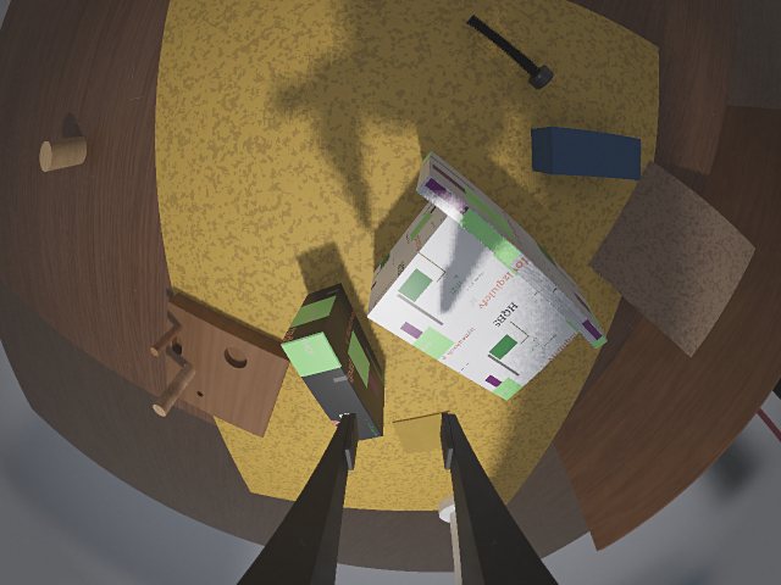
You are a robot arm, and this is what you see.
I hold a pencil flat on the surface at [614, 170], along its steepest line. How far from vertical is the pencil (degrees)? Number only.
90

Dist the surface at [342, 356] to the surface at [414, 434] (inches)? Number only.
7

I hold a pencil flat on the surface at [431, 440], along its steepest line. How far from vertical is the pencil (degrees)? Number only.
90

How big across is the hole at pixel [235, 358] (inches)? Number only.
1

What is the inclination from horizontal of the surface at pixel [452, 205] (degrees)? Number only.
12

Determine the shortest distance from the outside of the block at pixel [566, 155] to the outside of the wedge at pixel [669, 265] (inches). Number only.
1

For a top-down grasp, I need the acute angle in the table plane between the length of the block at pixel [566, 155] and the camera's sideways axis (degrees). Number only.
6

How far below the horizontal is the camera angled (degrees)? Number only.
65

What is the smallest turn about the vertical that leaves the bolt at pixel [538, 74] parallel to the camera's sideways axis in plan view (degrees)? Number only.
36

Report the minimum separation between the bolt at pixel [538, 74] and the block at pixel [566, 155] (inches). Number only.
1

